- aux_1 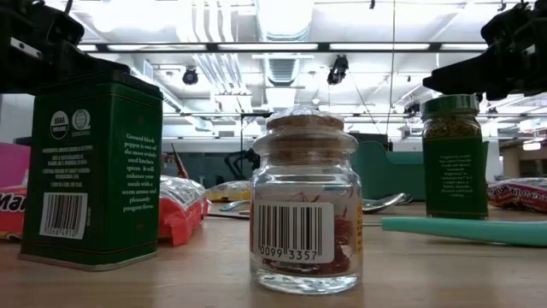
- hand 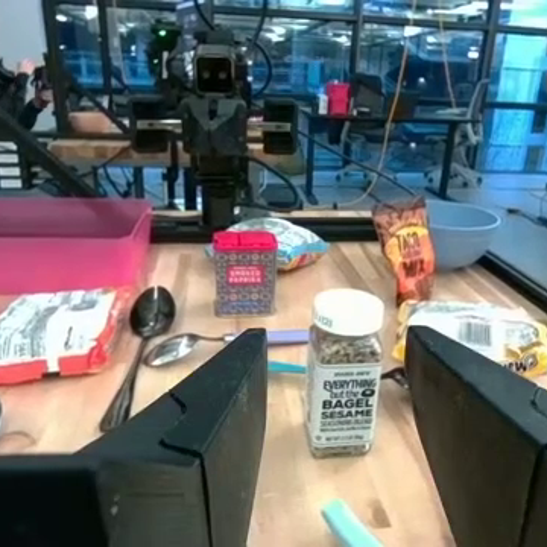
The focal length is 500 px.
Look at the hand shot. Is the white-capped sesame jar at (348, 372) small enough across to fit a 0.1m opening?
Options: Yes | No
Yes
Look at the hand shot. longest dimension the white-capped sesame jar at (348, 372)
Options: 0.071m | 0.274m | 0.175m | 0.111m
0.111m
